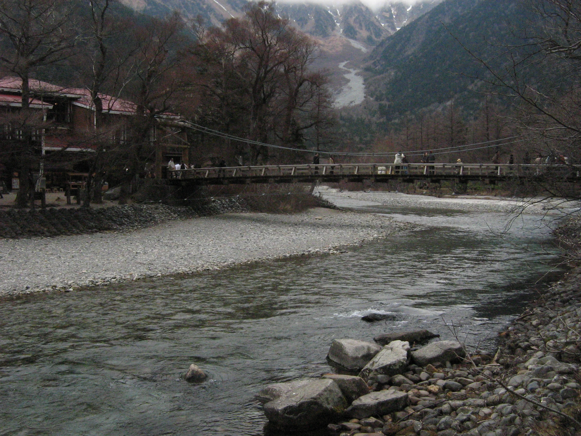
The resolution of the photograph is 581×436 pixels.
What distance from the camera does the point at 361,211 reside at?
123 ft

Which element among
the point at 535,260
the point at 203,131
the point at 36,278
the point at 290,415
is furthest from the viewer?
the point at 203,131

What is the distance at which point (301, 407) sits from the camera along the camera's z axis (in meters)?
5.08

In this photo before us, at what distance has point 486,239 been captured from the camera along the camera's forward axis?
20844mm

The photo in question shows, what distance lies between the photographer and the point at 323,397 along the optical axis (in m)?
5.20

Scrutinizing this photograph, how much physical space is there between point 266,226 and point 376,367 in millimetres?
19089

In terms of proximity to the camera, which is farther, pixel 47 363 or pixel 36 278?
pixel 36 278

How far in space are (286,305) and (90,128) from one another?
16.4 m

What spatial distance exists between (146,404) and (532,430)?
4.10m

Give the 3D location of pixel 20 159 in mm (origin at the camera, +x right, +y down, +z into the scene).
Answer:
(-11188, -2440, 19891)

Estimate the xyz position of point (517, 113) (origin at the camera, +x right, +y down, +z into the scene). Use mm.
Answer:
(3445, -1586, 7285)

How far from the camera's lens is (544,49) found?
17.2ft

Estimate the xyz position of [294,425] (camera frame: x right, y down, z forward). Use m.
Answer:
(0.04, 2.19, 5.07)

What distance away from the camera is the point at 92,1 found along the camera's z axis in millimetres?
22656

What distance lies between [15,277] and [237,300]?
6.17m

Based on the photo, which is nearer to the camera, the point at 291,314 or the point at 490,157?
the point at 291,314

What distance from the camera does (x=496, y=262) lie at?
15.2 metres

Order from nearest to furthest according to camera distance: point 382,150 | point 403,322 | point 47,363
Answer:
point 47,363 < point 403,322 < point 382,150

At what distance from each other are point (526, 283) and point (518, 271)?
6.16 feet

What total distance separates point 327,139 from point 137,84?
22.2 m

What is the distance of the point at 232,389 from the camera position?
609 centimetres

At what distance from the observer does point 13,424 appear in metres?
5.17
